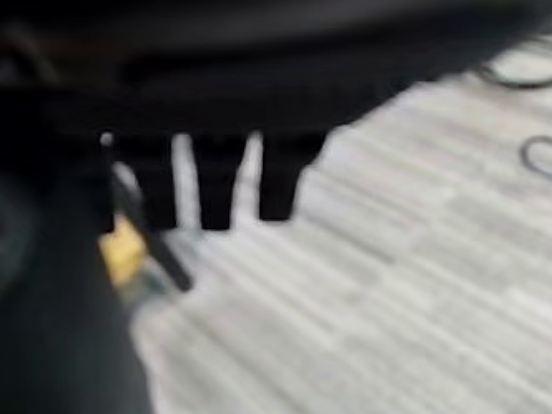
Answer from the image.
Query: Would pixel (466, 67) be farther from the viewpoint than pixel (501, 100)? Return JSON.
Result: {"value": false}
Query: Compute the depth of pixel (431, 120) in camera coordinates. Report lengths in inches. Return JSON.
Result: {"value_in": 28.4}
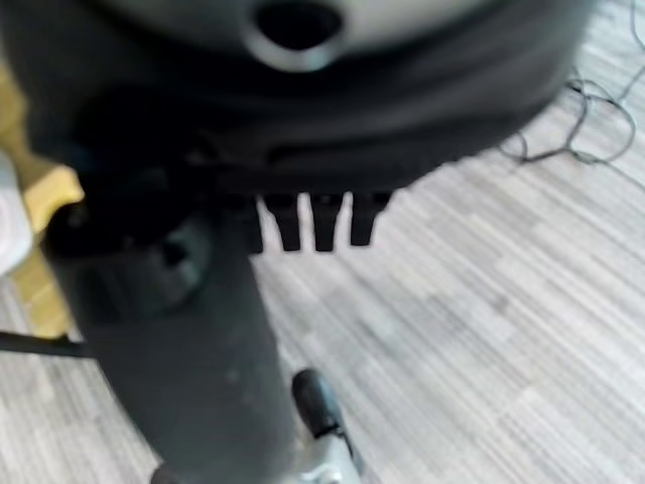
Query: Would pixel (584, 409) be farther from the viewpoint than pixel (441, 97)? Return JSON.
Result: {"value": true}
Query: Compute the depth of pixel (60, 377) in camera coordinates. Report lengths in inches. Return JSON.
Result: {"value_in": 23.6}
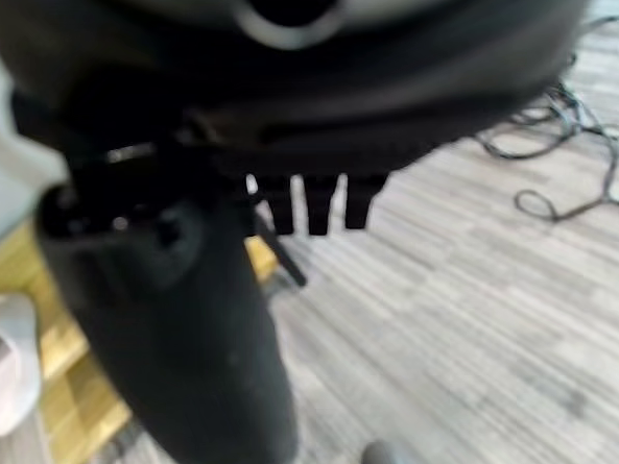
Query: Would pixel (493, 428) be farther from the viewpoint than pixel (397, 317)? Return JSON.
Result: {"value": false}
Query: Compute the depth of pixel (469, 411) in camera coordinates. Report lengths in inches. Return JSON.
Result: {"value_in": 17.7}
